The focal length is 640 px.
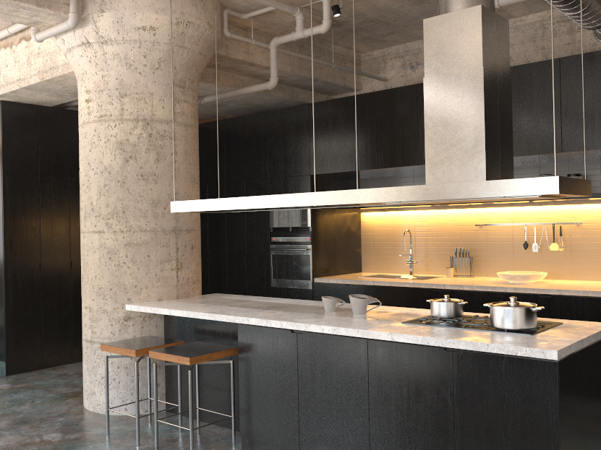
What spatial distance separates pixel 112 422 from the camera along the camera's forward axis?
5248 mm

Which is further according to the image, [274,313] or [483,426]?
[274,313]

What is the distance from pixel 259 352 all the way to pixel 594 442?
6.78ft

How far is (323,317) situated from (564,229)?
3.55m

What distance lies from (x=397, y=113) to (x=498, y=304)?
3.54 m

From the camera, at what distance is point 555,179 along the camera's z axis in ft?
10.6

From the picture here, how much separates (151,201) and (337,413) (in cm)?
256

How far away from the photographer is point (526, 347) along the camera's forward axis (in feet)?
10.3

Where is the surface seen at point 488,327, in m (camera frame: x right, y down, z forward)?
(1.09, 0.59, 3.70)

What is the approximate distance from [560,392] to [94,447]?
3.26 m

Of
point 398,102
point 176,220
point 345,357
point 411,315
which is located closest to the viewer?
point 345,357

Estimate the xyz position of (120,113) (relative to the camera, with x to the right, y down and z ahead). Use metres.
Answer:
(-1.53, -0.95, 5.44)

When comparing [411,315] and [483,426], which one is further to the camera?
[411,315]

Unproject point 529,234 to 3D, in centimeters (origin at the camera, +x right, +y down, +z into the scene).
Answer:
(247, 10, 691)

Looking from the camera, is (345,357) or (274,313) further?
(274,313)

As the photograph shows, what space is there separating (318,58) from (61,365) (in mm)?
4713

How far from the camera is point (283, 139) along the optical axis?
7849 millimetres

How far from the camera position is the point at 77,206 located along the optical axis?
7.69m

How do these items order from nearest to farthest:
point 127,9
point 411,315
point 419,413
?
1. point 419,413
2. point 411,315
3. point 127,9

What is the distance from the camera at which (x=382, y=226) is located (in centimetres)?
813

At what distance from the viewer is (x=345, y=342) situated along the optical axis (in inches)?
151

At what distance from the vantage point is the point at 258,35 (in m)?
6.87

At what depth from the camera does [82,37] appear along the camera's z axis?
5.38 m
